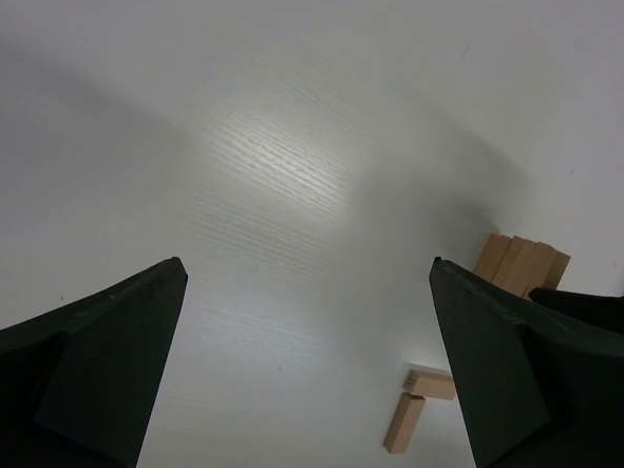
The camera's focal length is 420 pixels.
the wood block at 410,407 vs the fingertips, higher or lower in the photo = lower
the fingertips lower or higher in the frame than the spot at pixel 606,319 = higher
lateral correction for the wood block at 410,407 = 0.11 m to the right
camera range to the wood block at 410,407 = 0.48 m
